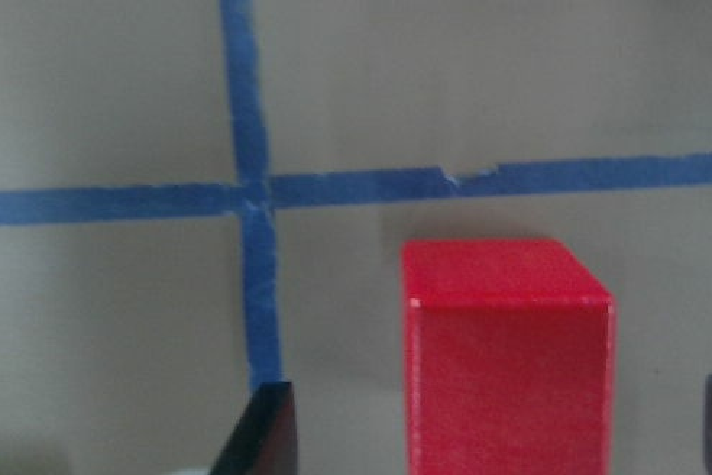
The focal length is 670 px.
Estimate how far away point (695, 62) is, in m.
0.197
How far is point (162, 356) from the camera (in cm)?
19.7
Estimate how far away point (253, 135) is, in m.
0.189
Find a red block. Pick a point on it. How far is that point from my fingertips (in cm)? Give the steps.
Where the fingertips would meet: pixel (494, 394), depth ≈ 16.0 cm
Red block: pixel (511, 325), depth ≈ 15.4 cm
Forward = object depth − fingertip depth = 15.4 − 16.0 = -0.6 cm
Right of the fingertips ≈ 0.3 cm
Down from the fingertips ≈ -1.8 cm
Distance = √(forward² + right² + down²) = √((-0.6)² + 0.3² + (-1.8)²) = 1.9 cm
